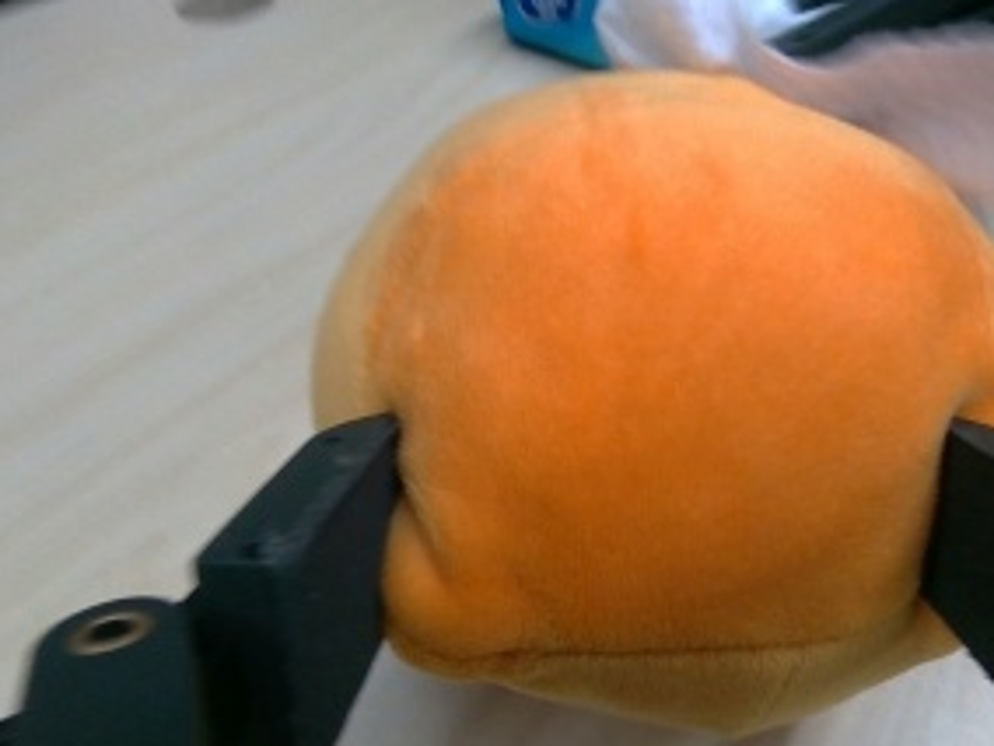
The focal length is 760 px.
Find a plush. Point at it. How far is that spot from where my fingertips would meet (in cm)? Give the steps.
Where the fingertips would meet: at (659, 460), depth ≈ 11.4 cm
Plush: at (677, 394), depth ≈ 8.2 cm
Ahead = object depth - fingertip depth = 8.2 - 11.4 = -3.2 cm
Right of the fingertips ≈ -0.1 cm
Down from the fingertips ≈ -0.9 cm
Total distance = √(ahead² + right² + down²) = √((-3.2)² + (-0.1)² + (-0.9)²) = 3.3 cm
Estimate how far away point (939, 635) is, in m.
0.099
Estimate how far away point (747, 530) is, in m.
0.083
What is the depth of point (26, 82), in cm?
34.7
